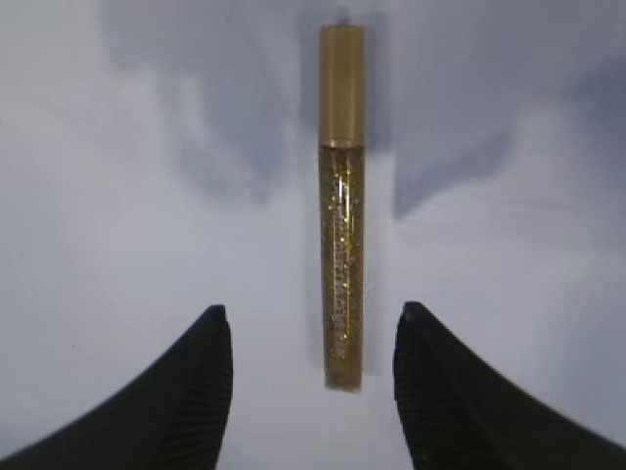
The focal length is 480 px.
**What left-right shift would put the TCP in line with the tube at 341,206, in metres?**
0.010 m right

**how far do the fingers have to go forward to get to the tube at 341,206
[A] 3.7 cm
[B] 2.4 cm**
[A] 3.7 cm

